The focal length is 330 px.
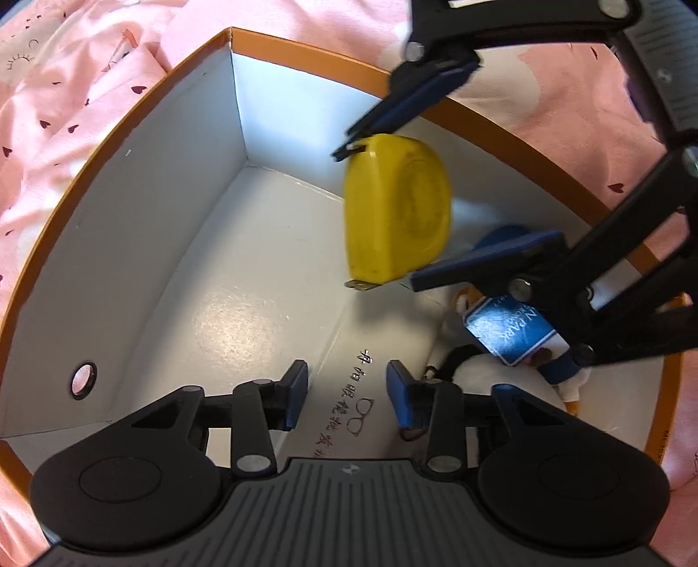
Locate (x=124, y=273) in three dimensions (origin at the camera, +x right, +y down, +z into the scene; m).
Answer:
(-0.125, -0.010, 0.150)

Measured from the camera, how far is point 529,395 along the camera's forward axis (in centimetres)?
8.5

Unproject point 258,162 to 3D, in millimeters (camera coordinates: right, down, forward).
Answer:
(-67, -95, 220)

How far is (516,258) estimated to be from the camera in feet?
0.334

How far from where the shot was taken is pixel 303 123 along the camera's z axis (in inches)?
6.91

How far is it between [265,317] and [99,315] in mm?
100

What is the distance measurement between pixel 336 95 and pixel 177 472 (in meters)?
0.175

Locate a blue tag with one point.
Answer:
(511,332)

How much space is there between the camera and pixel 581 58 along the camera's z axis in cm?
17.6

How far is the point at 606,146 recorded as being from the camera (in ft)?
0.580

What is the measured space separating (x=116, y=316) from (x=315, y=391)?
0.412 feet

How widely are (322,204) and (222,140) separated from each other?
0.082 meters

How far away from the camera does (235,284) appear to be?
0.193 meters

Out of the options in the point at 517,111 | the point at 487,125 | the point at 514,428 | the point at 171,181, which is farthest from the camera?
the point at 517,111

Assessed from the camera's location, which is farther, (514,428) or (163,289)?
(163,289)

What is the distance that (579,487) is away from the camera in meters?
0.042

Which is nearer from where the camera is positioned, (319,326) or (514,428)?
(514,428)

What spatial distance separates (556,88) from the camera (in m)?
0.168
